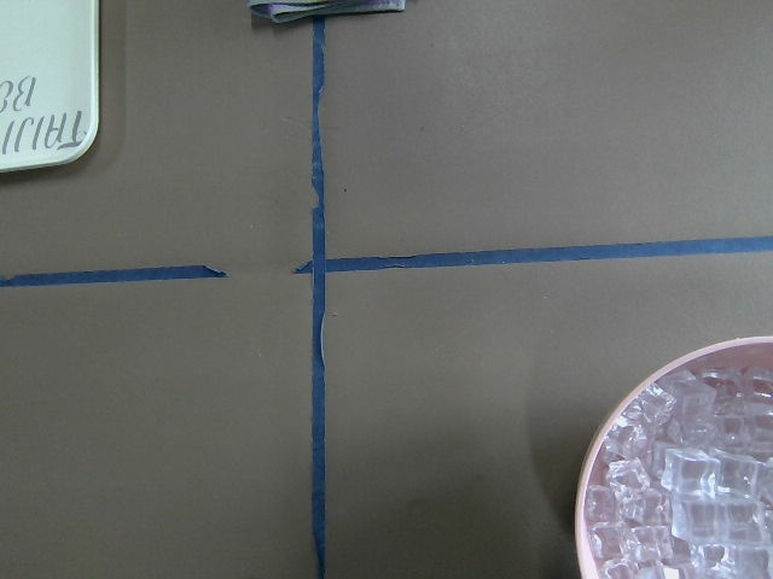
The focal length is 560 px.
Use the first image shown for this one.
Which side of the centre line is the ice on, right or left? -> right
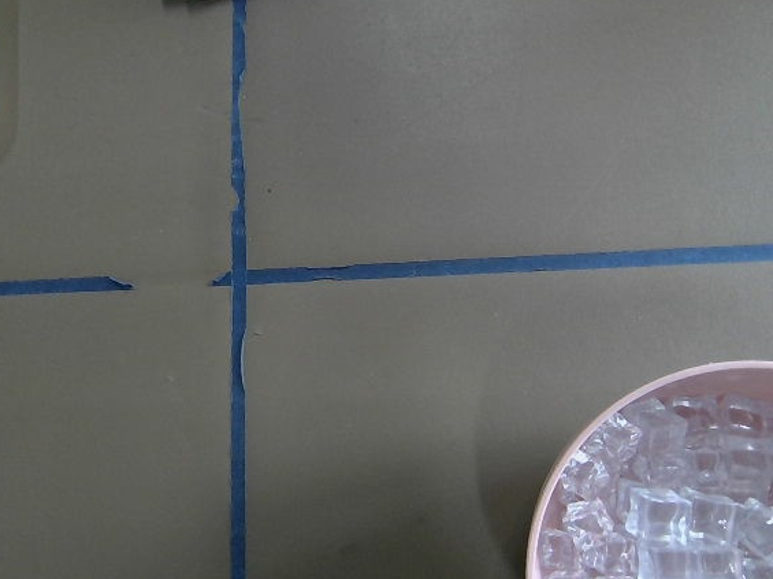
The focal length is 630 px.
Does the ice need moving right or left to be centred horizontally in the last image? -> left
